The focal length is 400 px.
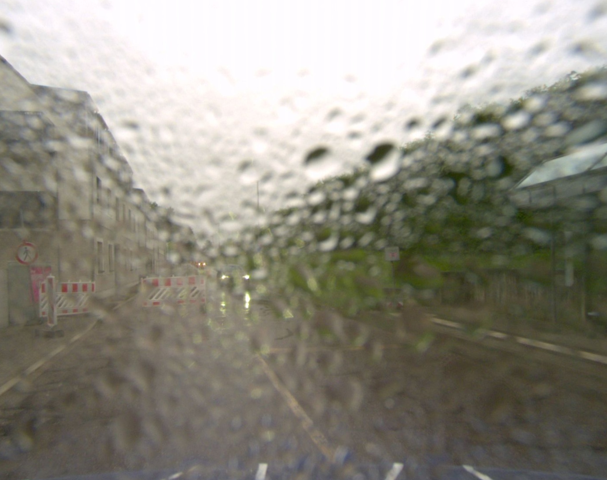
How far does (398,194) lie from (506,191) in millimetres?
5209

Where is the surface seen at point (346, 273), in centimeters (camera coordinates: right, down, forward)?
(178, 150, 1750)

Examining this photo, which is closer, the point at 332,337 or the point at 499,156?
the point at 332,337

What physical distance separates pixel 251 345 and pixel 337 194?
51.2 feet

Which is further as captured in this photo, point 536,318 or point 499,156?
point 499,156

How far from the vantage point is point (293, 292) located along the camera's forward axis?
63.2ft

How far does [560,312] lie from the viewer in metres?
8.68

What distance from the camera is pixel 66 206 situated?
15.0 metres

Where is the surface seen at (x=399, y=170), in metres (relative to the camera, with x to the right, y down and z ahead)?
(3.60, -2.64, 16.09)

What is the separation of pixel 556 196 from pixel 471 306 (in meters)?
5.21

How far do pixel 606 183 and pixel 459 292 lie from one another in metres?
5.94

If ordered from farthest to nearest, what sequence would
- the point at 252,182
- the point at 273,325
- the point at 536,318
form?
the point at 252,182, the point at 273,325, the point at 536,318

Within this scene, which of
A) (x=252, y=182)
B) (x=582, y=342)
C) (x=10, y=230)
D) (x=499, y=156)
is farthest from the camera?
(x=252, y=182)

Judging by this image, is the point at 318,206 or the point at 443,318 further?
the point at 318,206

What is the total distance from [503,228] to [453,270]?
5.87ft

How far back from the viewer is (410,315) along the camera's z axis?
11128mm

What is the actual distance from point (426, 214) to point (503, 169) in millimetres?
3793

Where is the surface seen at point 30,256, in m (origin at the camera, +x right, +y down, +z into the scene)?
(-6.97, 0.42, 9.54)

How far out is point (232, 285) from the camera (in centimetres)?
2371

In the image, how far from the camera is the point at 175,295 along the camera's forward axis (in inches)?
766

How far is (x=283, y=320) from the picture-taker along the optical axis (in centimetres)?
1137

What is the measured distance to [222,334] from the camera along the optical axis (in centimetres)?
902

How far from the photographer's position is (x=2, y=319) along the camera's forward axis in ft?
30.7
